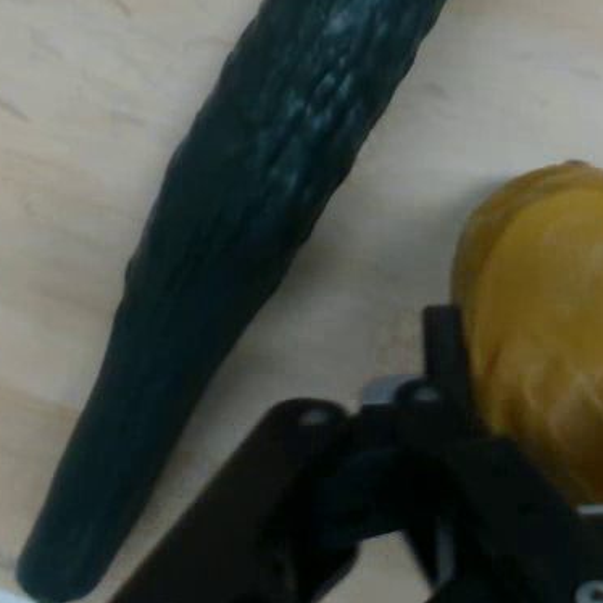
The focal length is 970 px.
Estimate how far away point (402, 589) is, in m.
0.223
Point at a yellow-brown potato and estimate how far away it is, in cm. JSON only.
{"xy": [573, 268], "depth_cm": 16.9}
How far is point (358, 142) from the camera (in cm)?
21.7
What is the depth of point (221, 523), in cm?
11.5
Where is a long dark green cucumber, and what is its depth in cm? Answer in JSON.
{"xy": [311, 74], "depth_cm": 20.6}
